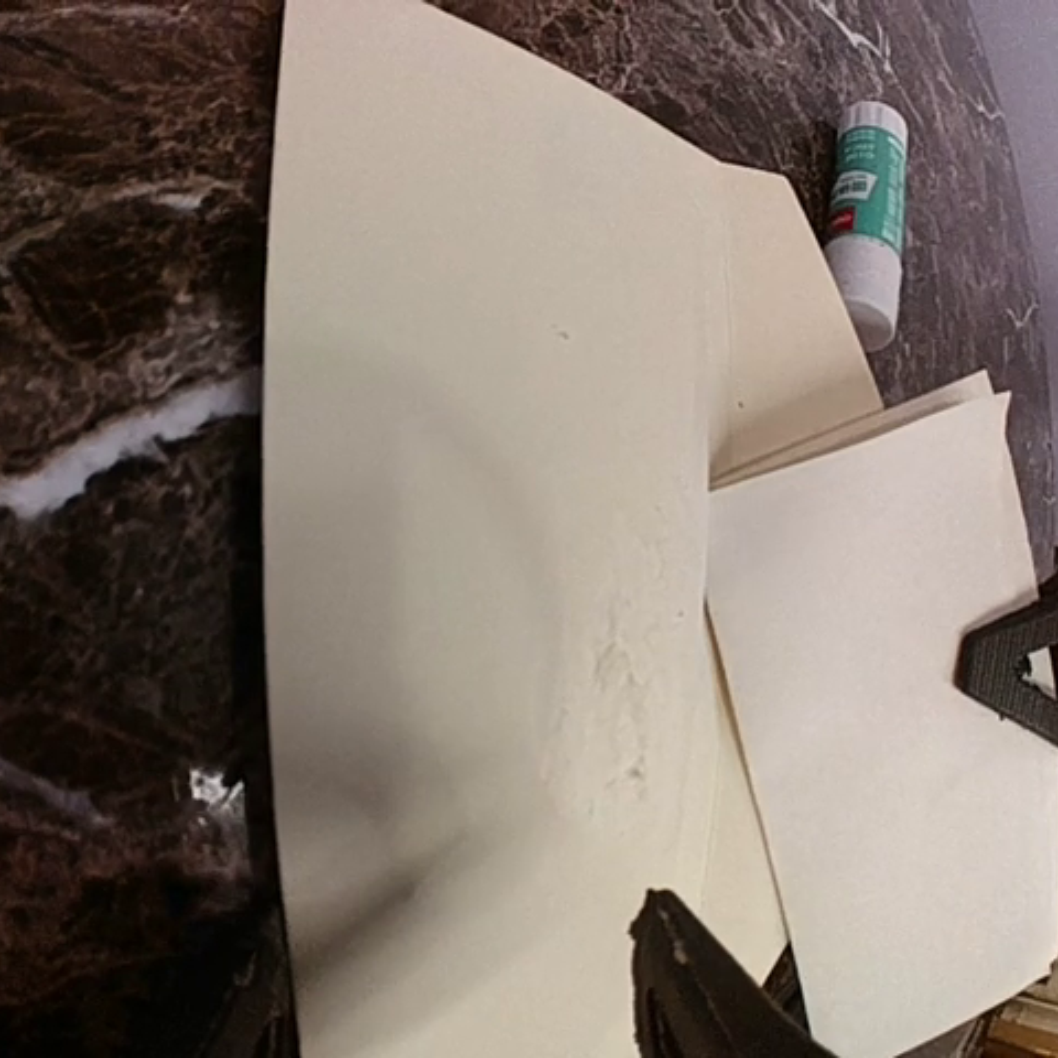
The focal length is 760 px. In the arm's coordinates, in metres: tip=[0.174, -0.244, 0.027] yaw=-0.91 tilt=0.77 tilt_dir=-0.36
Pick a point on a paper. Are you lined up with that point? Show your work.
Paper: at (909, 805)
Going straight down, the gripper lands at: (402, 894)
Error right in the picture ≈ 0.131 m
Error up in the picture ≈ -0.021 m (measured parallel to the ground, though from here the point appears above the landing spot)
Picture right, in the arm's axes = (cos(yaw), sin(yaw)) = (cos(-0.91), sin(-0.91)) = (0.614, -0.790)
Picture up, in the arm's axes = (-sin(yaw), cos(yaw)) = (0.790, 0.614)
Move = error right · picture right + error up · picture up = 0.131 · (0.614, -0.790) + (-0.021) · (0.790, 0.614) = (0.064, -0.116) m
Goal = tip + move = (0.174, -0.244) + (0.064, -0.116) = (0.238, -0.360) m
Length of the move = √(0.064² + (-0.116)²) = 0.132 m
Lined up (within 0.02 m)? 0.132 ≥ 0.02, so no
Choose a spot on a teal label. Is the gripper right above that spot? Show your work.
Teal label: at (869, 192)
Going straight down, the gripper lands at: (402, 894)
Error right in the picture ≈ 0.150 m
Error up in the picture ≈ 0.143 m
Picture right, in the arm's axes = (cos(yaw), sin(yaw)) = (cos(-0.91), sin(-0.91)) = (0.614, -0.790)
Picture up, in the arm's axes = (-sin(yaw), cos(yaw)) = (0.790, 0.614)
Move = error right · picture right + error up · picture up = 0.150 · (0.614, -0.790) + 0.143 · (0.790, 0.614) = (0.205, -0.031) m
Goal = tip + move = (0.174, -0.244) + (0.205, -0.031) = (0.379, -0.275) m
Length of the move = √(0.205² + (-0.031)²) = 0.207 m
Lined up (within 0.02 m)? 0.207 ≥ 0.02, so no
